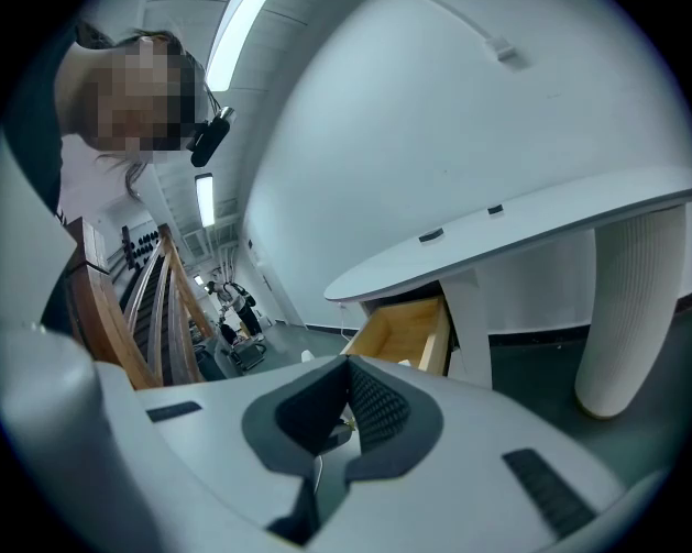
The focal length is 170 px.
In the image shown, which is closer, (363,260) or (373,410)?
(373,410)

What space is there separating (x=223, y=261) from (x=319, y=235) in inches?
164.27

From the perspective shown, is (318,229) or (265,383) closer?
(265,383)

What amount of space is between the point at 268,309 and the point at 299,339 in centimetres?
220.1

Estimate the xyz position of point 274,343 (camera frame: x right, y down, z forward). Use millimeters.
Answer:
(-1327, 1250, 2821)

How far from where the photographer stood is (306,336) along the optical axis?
8.259 feet

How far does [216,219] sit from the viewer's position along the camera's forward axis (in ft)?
8.265

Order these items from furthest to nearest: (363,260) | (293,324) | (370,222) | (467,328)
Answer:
(293,324) > (363,260) > (370,222) > (467,328)

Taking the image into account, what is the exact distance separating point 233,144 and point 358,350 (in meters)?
2.567

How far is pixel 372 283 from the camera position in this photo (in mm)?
372

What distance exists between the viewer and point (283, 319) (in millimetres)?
3721

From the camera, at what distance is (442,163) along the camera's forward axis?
59.4 cm

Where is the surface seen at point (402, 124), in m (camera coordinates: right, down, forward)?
(0.274, -0.744, 0.612)

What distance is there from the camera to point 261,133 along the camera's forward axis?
53.21 inches

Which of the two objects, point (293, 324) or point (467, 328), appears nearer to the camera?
point (467, 328)

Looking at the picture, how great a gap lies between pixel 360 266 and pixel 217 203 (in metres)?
3.213

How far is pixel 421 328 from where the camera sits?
477 millimetres

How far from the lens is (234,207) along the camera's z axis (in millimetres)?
2737

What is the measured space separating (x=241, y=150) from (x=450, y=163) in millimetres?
2448

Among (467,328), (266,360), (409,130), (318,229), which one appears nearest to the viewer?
(467,328)

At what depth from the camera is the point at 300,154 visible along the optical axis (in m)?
1.140

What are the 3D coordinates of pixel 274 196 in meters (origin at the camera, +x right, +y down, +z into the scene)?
(-0.810, -0.905, 1.674)

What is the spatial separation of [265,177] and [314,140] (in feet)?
3.172
